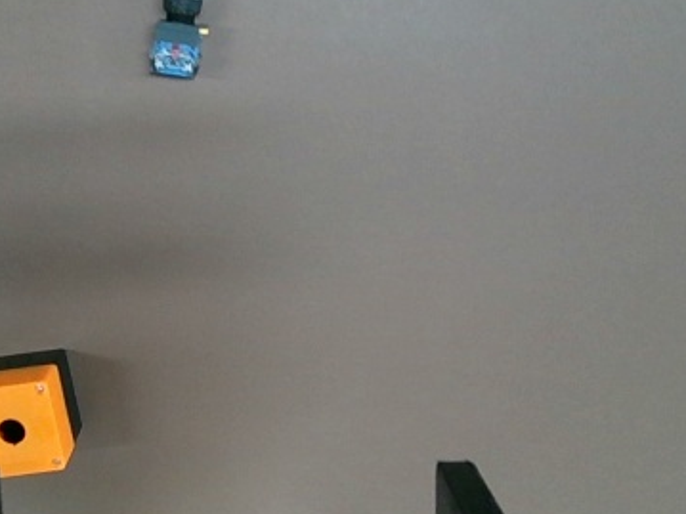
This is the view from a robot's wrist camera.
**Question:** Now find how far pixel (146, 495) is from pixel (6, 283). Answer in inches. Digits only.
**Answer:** 9

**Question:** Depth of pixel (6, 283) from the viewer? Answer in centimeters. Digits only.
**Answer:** 60

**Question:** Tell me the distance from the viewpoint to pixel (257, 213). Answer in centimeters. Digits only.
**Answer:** 61

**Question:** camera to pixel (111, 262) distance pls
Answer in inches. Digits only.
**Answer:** 24

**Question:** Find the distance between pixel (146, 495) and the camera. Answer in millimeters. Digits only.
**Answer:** 672

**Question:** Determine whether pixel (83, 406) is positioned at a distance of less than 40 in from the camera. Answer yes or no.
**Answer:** Yes.

